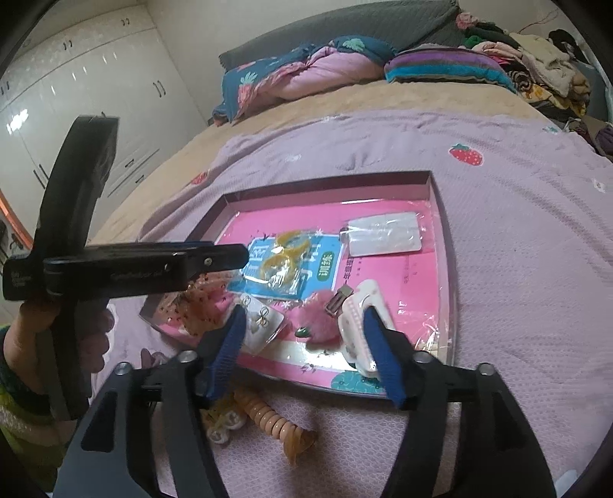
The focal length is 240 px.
Question: Let me know the depth of the spot at (x=194, y=143). (in centimeters)
Answer: Around 123.7cm.

Question: Say whether the spot at (x=397, y=243) is located less than 8.9cm from the camera that shot this.
Answer: no

Question: Which is at less depth: the spot at (x=153, y=189) or the spot at (x=204, y=128)?
Answer: The closer one is the spot at (x=153, y=189).

Question: Tell me the distance from the camera to the spot at (x=430, y=142). (in centimeters)
Answer: Approximately 33.0cm.

Question: the depth at the spot at (x=384, y=61)? (in centimeters)
Answer: The spot at (x=384, y=61) sits about 83.9cm away.

